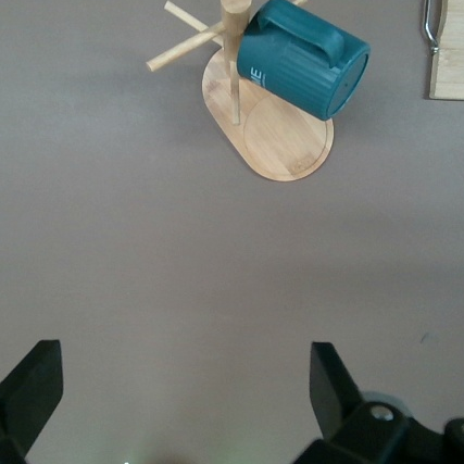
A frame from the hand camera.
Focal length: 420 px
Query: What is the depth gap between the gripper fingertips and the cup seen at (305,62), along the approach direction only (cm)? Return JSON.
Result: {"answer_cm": 20.8}
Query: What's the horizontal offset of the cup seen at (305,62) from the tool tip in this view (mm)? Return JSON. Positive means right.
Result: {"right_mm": 89}
